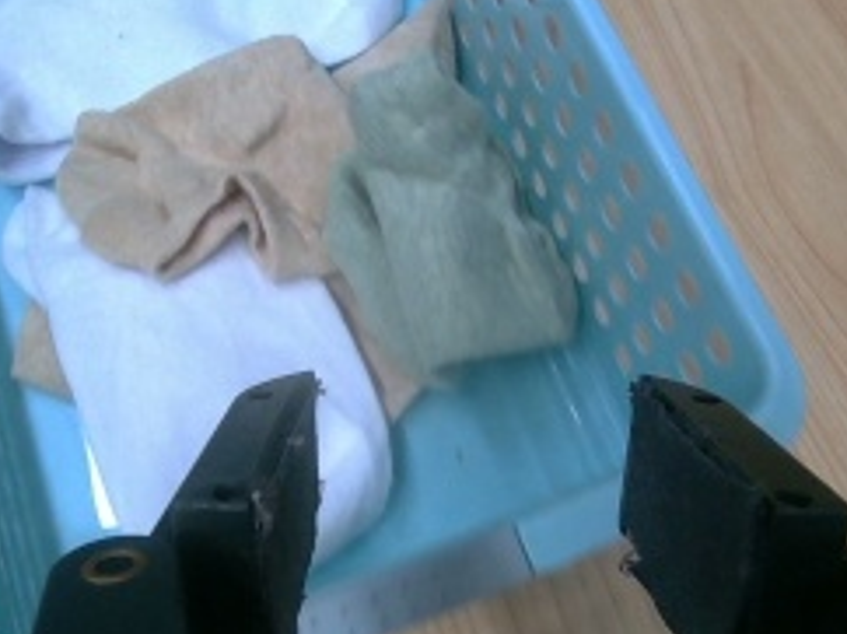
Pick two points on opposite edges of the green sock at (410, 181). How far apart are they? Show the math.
Real size ≈ 7.7 cm
Opposite edges: (362, 79), (493, 354)
Size in the image = √((493 - 362)² + (354 - 79)²) = 305 px
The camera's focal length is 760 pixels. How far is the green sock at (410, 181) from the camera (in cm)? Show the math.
Distance = focal length · real size / size in the image = 760 · 7.7 / 305 = 19.2 cm
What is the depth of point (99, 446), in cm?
21.0
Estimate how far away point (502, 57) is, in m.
0.226
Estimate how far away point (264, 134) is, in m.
0.234
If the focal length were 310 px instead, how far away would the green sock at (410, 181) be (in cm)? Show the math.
Distance = focal length · real size / size in the image = 310 · 7.7 / 305 = 7.8 cm
